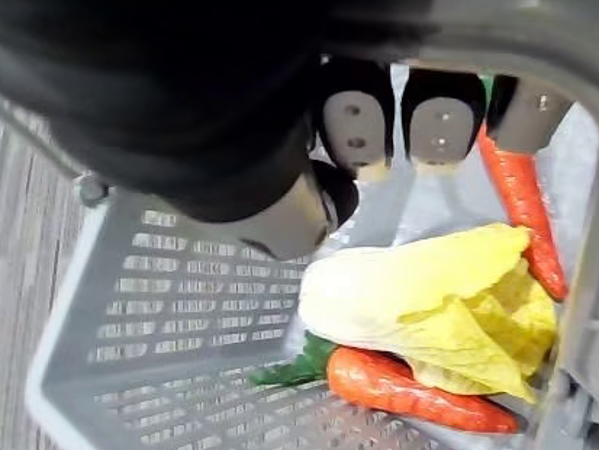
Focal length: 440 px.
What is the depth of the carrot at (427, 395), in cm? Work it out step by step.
Actual span: about 13.7 cm
Endpoints: (328, 367), (516, 421)
Apparent span = sqrt((516 - 328)^2 + (421 - 367)^2) = 196 px
Depth = focal length * actual span / apparent span = 440 * 13.7 / 196 = 30.8 cm
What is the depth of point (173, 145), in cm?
7.5
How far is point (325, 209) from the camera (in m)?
0.112
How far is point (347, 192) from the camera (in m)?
0.116
